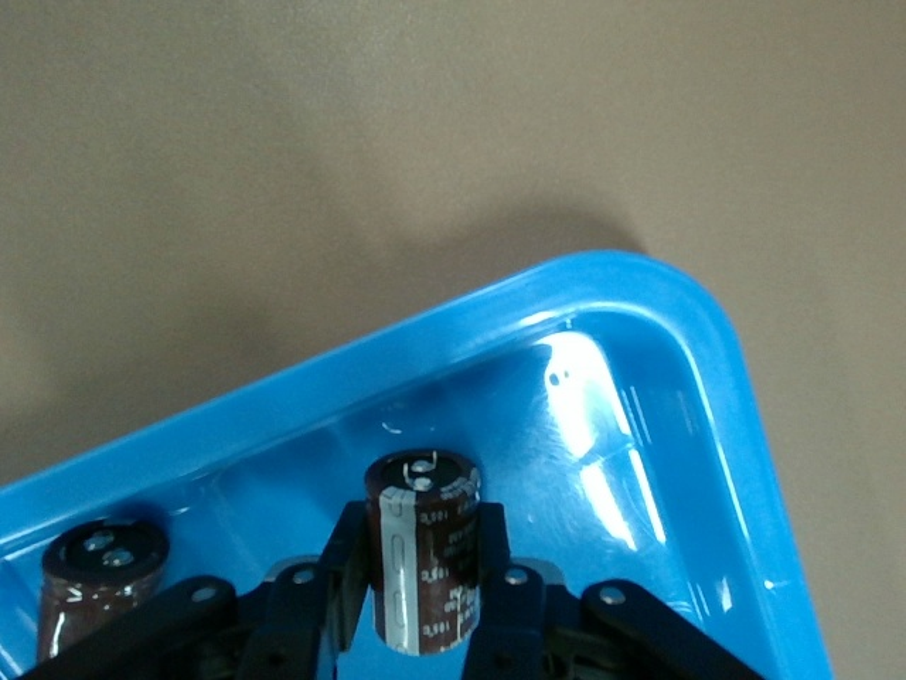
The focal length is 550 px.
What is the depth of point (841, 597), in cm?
18.2
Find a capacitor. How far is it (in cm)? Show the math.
Position in the image: (422, 492)
Endpoints: (422, 449), (422, 653)
Span in pixels = 653 - 449 = 204 px
Real span ≈ 5.1 cm
Distance from the camera = focal length * real span / span in pixels = 550 * 5.1 / 204 = 13.8 cm
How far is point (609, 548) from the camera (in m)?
0.169
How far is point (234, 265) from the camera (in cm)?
14.7
